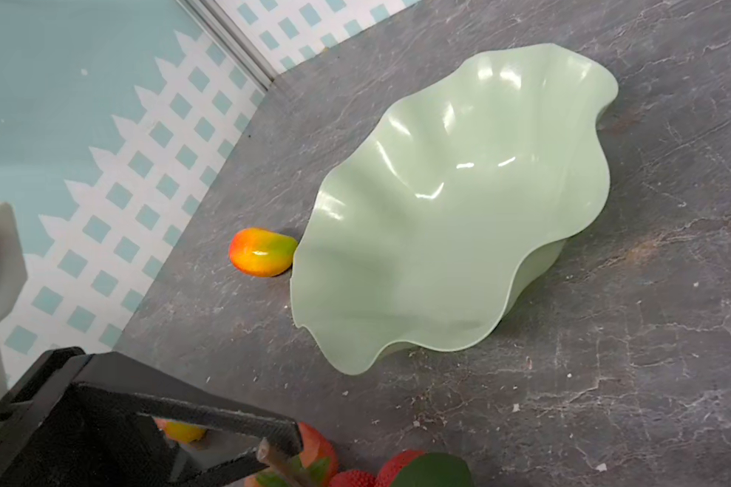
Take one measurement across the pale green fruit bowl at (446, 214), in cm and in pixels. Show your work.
Real size ≈ 21.2 cm
Opposite edges: (320, 349), (587, 59)
Size in pixels = sqrt((587 - 320)^2 + (349 - 59)^2) = 394 px
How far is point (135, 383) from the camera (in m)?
0.18
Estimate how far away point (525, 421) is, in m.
0.26
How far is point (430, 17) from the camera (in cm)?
58.9
